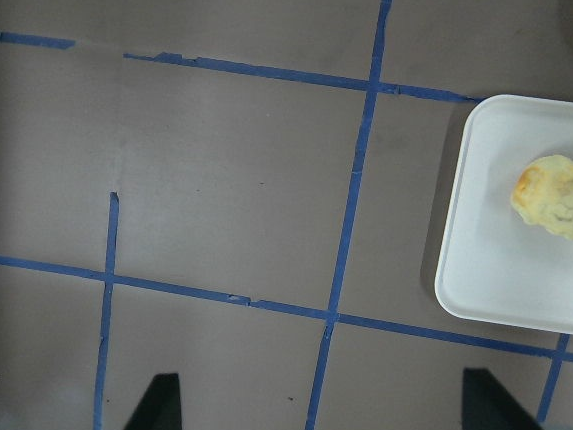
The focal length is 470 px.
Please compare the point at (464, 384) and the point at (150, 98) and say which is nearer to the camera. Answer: The point at (464, 384)
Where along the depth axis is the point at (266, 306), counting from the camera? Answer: ~500 millimeters
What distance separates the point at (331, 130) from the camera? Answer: ~460 millimeters
